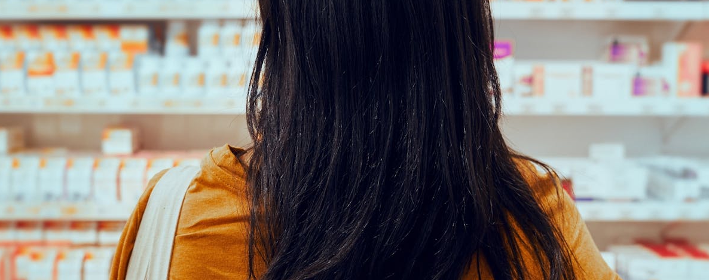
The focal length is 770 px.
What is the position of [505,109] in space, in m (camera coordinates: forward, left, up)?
(2.65, -0.53, 0.11)

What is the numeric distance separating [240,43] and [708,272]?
5.97ft

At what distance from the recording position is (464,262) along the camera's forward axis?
0.85m

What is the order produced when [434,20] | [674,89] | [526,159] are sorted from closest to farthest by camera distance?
[434,20]
[526,159]
[674,89]

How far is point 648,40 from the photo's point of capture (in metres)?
2.99

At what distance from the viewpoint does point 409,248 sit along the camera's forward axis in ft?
2.78

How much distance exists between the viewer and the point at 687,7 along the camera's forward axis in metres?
2.59

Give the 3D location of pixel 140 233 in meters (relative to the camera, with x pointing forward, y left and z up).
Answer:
(0.90, 0.25, -0.11)

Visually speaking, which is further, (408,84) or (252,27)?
(252,27)

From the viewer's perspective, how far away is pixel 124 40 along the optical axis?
9.05ft

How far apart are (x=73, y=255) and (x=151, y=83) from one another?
668 mm

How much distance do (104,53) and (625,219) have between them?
1949 millimetres

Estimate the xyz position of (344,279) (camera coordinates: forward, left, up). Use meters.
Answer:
(0.83, 0.01, -0.15)

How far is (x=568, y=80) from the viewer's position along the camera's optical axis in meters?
2.68

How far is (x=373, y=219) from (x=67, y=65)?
2162mm

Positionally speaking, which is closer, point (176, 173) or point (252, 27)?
point (176, 173)

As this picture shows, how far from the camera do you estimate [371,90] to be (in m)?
0.82

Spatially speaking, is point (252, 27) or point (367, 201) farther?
point (252, 27)

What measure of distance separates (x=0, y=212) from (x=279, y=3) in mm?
2263

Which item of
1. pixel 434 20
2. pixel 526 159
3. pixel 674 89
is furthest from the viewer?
pixel 674 89

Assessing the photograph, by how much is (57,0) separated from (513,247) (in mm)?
2242

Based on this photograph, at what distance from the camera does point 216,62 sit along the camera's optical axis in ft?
8.78

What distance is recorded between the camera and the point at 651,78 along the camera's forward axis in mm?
2699
